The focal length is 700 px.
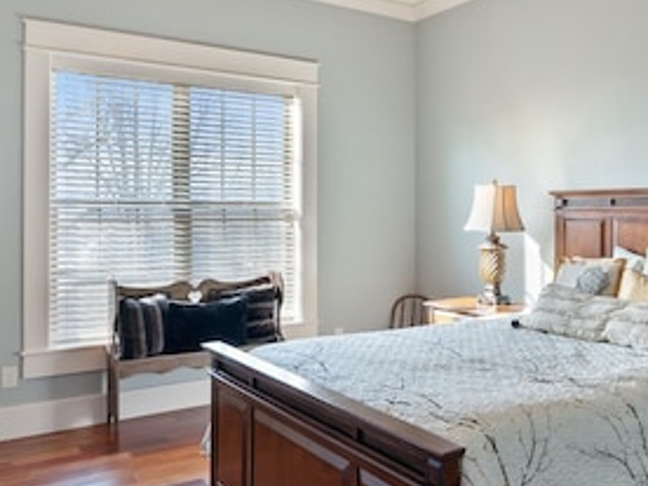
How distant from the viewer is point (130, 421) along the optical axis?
15.2 feet

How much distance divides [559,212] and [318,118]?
1.99 m

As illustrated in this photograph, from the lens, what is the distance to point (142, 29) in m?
4.63

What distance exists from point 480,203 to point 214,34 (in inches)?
82.2

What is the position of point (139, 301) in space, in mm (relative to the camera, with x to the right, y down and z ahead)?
(-989, 321, 4331)

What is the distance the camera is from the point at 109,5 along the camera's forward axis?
14.9ft

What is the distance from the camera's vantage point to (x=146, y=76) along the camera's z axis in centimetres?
467

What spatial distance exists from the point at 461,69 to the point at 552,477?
3.73 meters

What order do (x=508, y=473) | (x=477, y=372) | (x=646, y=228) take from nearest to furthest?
(x=508, y=473)
(x=477, y=372)
(x=646, y=228)

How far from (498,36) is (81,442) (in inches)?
139

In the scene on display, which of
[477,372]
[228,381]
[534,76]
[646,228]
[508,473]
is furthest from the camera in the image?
[534,76]

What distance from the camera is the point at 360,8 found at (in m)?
5.28

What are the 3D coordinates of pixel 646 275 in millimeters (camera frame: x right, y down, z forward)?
(1505, 158, 3055)

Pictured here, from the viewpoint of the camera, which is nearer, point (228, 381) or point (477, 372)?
point (477, 372)

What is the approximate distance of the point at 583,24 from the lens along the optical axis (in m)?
3.89

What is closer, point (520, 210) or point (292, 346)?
point (292, 346)

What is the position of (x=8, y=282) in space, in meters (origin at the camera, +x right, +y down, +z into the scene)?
(-1.68, 0.21, 4.40)

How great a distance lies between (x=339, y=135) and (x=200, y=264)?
1.34 meters

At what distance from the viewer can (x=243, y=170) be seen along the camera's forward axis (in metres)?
5.02

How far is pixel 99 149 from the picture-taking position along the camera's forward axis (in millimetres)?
4614

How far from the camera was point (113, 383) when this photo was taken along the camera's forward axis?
4.32 meters

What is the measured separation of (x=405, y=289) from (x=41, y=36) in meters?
2.92

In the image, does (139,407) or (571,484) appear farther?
(139,407)
